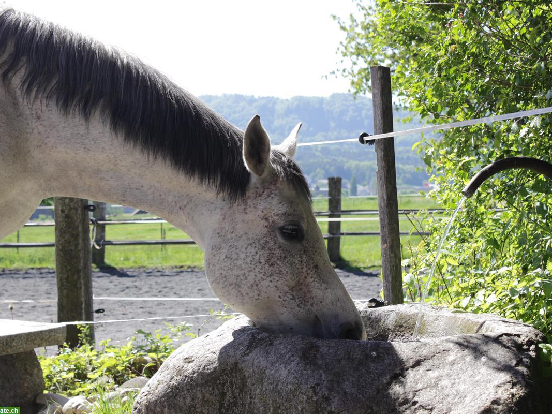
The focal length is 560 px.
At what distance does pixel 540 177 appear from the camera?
261cm

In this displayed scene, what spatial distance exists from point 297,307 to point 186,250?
15430 mm

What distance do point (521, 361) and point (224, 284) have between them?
44.8 inches

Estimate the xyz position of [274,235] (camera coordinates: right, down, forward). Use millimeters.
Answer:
(-4, 117, 2277)

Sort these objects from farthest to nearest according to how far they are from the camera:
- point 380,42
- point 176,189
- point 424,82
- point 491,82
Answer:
point 380,42
point 424,82
point 491,82
point 176,189

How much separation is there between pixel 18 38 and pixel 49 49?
127mm

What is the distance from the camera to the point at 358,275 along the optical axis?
36.2 ft

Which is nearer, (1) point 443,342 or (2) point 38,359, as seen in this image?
(1) point 443,342

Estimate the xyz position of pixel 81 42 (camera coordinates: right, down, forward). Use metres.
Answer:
(-0.81, -0.68, 2.32)

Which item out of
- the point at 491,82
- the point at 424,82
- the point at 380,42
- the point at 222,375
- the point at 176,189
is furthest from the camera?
the point at 380,42

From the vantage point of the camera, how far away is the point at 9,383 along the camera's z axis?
399cm

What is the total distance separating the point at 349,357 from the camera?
1802mm

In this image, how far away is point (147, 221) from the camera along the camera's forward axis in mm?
8643

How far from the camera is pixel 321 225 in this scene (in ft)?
65.2

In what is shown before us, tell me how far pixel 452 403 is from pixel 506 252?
2.01 m

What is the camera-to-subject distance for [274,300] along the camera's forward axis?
226 centimetres

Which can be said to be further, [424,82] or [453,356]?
[424,82]

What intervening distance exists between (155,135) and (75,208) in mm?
3390

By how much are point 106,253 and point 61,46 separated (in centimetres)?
1580

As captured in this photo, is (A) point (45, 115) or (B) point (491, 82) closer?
(A) point (45, 115)

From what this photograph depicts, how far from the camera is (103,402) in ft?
9.73

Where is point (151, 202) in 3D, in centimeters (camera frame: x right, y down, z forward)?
(-54, -2, 240)

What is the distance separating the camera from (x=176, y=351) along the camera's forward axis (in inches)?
91.2
